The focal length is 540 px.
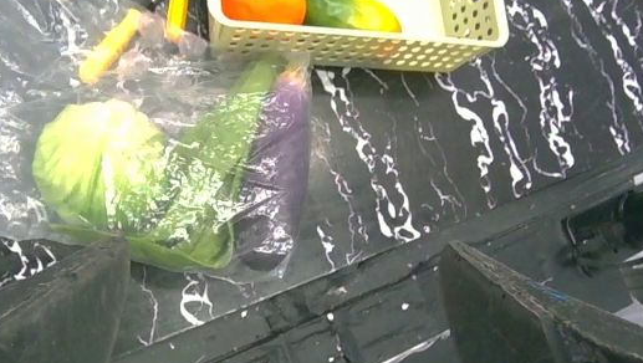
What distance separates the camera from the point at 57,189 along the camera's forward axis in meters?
0.380

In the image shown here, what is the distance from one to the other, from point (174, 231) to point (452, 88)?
35.9 centimetres

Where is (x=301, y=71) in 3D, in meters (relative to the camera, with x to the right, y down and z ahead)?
(-0.019, -0.099, 0.486)

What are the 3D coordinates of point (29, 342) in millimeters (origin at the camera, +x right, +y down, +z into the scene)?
(-52, 28, 91)

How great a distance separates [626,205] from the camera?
61.1 centimetres

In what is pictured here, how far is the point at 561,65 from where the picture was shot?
0.678 metres

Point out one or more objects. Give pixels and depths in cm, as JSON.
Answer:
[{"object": "pale-green cabbage", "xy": [98, 163], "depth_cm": 37.9}, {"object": "dark-purple eggplant", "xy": [276, 163], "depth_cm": 43.7}, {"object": "green leaves", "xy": [202, 175], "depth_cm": 42.1}]

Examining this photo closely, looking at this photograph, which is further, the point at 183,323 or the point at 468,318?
the point at 183,323

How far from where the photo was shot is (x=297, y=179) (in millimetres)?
448

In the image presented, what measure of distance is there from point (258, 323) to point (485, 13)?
15.08 inches

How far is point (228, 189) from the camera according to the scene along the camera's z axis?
0.421m

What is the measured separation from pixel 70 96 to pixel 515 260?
0.474 meters

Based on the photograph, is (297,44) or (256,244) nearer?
(256,244)

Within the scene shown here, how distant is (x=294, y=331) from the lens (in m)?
0.484

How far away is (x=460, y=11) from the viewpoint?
597mm

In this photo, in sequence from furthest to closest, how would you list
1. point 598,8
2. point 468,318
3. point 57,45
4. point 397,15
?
point 598,8
point 397,15
point 57,45
point 468,318

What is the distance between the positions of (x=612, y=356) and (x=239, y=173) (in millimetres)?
370

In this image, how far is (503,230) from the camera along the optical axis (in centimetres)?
59.0
